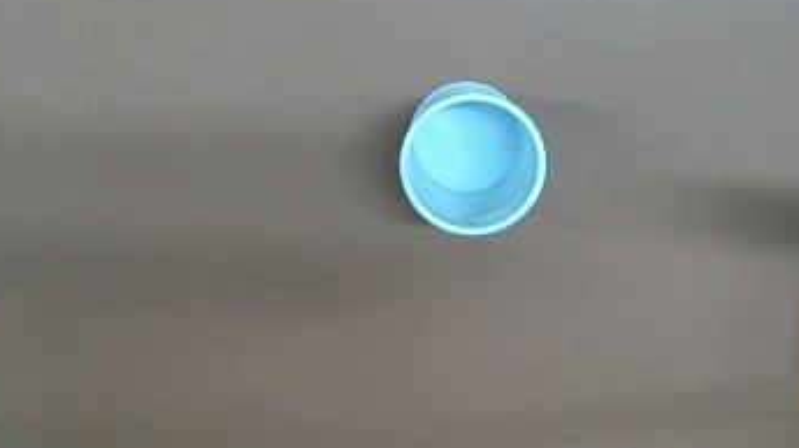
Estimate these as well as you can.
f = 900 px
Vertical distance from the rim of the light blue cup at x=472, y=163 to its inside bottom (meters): 0.091
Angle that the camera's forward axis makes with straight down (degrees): 13
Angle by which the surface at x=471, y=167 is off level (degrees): 2
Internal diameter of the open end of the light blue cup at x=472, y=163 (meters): 0.082
